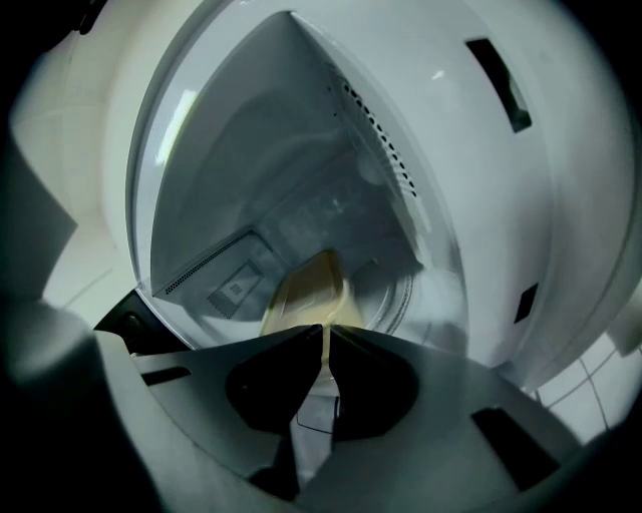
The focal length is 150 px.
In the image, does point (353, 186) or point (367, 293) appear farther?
point (353, 186)

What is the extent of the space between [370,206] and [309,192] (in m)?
0.125

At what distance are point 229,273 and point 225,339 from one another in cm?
12.5

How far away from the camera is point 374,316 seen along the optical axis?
5.47 inches

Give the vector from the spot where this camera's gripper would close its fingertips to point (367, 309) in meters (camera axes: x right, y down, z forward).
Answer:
(0.053, 0.006, 0.045)

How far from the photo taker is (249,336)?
0.236 metres

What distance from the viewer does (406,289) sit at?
0.141 m

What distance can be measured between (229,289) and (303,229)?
199mm

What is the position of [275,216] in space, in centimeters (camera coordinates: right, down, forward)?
(-11.3, -8.4, 33.7)

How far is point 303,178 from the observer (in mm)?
267

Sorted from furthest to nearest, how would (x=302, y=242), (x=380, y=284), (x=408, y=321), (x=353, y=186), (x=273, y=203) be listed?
(x=302, y=242) → (x=273, y=203) → (x=353, y=186) → (x=380, y=284) → (x=408, y=321)

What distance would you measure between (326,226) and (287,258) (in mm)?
134

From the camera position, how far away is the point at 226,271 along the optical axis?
0.263 metres

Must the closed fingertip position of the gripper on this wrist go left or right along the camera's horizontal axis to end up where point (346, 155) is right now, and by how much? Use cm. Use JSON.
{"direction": "right", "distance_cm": 4.6}

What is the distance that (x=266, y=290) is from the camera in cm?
32.5

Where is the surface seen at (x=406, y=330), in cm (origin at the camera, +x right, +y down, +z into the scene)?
(6.8, 6.4, 10.9)

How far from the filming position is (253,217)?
29.9cm

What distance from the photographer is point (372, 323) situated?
133 mm

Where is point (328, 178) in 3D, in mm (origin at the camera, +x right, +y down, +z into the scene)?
(8, -142, 271)

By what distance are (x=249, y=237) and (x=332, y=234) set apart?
0.190 metres

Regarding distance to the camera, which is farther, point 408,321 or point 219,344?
point 219,344

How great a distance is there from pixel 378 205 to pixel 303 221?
0.161 m

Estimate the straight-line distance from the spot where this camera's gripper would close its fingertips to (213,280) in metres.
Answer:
0.227

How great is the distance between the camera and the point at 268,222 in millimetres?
345

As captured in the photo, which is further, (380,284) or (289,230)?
(289,230)

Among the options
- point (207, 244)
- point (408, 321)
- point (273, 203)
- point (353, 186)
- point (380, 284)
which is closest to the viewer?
point (408, 321)

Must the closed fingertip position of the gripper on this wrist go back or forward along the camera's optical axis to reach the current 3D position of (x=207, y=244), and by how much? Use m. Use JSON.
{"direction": "forward", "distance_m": 0.104}
